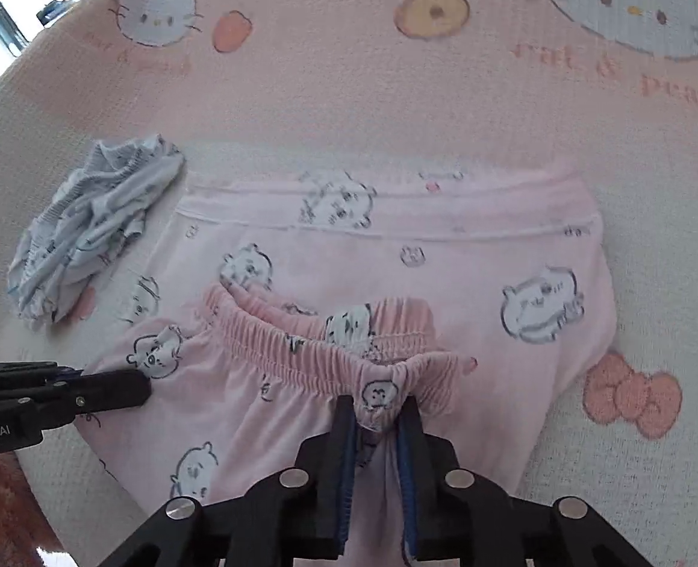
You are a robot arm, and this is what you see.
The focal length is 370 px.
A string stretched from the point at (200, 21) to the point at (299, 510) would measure 57 cm.
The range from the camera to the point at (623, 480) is 11 cm.
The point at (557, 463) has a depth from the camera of 13 cm.
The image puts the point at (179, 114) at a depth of 39 cm.
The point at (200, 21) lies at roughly 40 cm from the camera.
